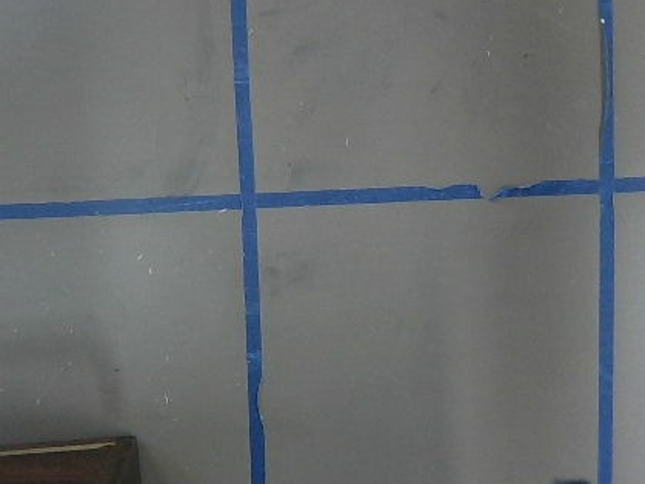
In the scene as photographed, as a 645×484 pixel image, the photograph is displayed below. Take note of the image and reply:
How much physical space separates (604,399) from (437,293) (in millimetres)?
137

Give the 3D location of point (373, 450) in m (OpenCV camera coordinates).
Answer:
(0.034, 0.141, 0.488)

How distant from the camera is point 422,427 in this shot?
19.29 inches

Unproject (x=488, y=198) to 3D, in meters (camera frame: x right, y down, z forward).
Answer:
(0.109, -0.029, 0.480)

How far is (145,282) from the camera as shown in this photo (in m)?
0.465

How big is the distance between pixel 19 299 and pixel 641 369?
0.419 metres

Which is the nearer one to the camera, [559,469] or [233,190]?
[233,190]

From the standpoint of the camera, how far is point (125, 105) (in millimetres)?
454

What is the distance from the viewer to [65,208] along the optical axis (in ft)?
1.496

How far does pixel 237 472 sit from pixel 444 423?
14.3cm

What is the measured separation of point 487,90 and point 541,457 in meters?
0.250

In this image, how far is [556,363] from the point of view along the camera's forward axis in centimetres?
49.4

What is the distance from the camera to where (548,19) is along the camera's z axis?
0.473m

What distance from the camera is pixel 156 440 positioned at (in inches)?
18.67

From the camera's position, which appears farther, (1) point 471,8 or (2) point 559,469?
(2) point 559,469

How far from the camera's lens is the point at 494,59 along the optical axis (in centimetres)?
47.2

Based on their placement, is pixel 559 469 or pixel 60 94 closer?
pixel 60 94

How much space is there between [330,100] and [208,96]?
0.079 m

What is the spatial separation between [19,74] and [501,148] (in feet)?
1.036

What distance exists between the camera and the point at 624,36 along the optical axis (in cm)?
47.8

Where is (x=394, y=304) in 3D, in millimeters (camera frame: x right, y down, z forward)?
(48, 42, 481)
